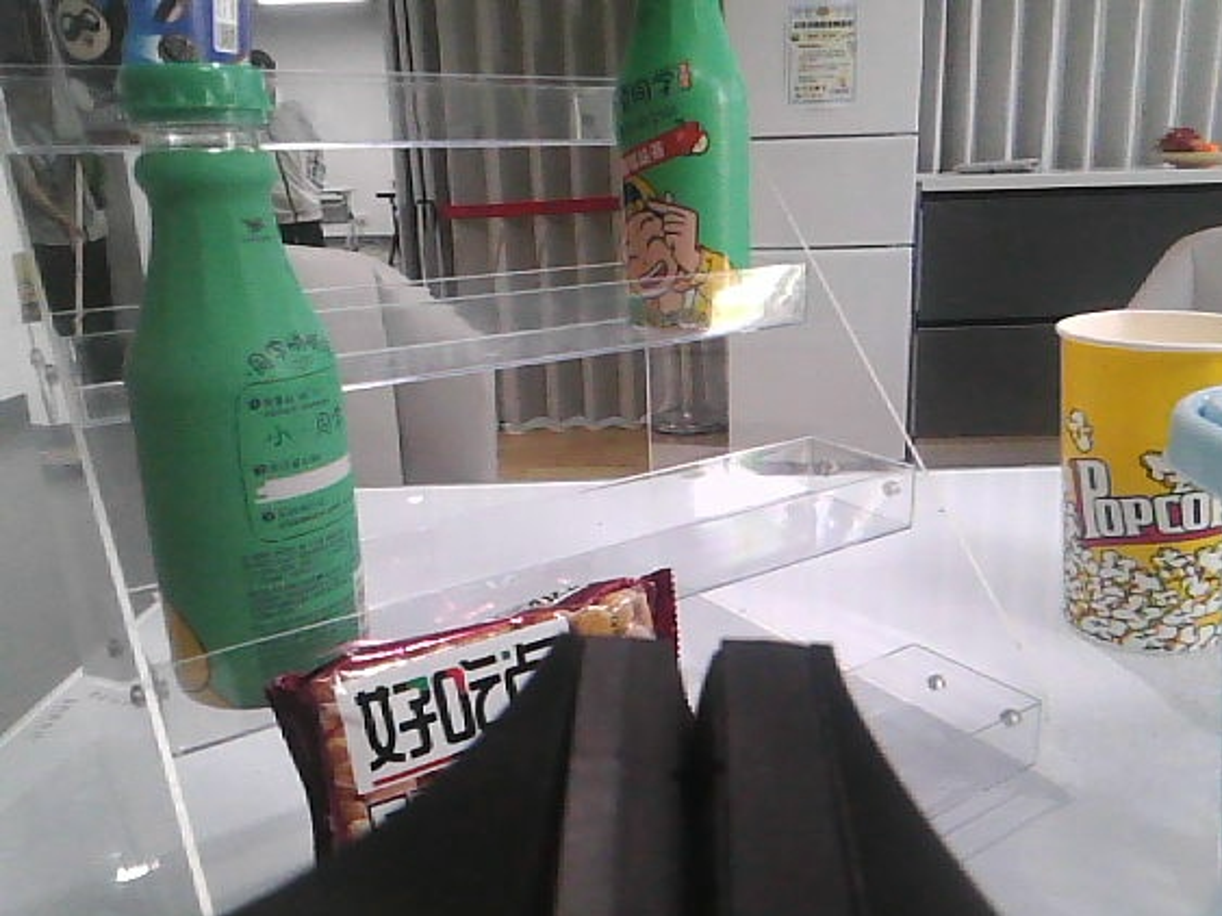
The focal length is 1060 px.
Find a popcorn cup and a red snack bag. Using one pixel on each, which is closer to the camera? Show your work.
Popcorn cup: pixel (1162, 511), depth ≈ 56.5 cm
Red snack bag: pixel (467, 704), depth ≈ 34.2 cm
Compare the depths: 34.2 < 56.5
Answer: red snack bag
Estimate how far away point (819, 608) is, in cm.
66.9
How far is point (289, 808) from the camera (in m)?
0.48
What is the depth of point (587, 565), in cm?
40.7
